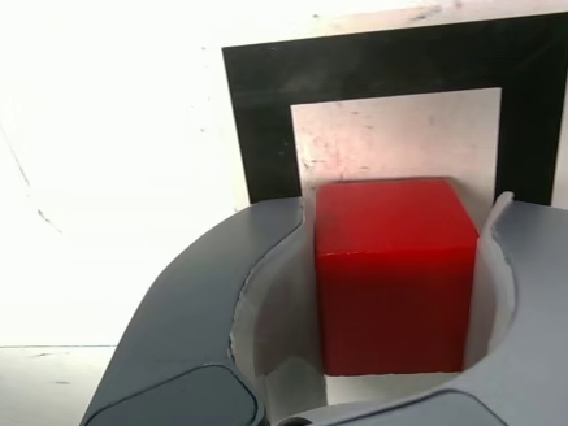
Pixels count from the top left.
Query: Looking at this photo, what's the depth of the red cube near (394,274)?
Result: Roughly 0.118 metres
Query: What is the distance between the camera and point (265,113)?
Result: Roughly 0.159 metres
Query: Is point (547,117) set back farther from the camera than point (109,239)? Answer yes or no.
Result: No
Query: camera to point (497,147) distance pls
Result: Roughly 0.152 metres
